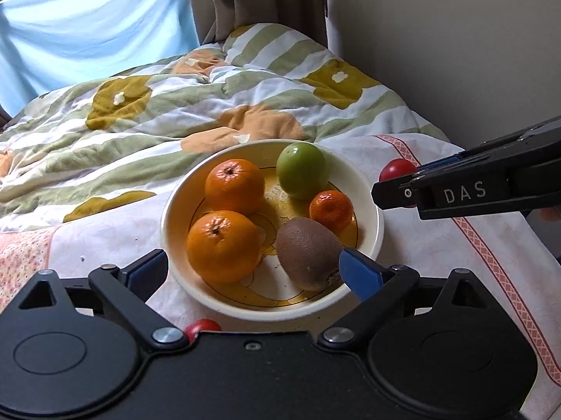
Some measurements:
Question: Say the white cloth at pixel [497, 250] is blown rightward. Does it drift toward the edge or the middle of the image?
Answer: The edge

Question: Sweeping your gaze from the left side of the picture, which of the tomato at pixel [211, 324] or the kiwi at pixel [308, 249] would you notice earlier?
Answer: The tomato

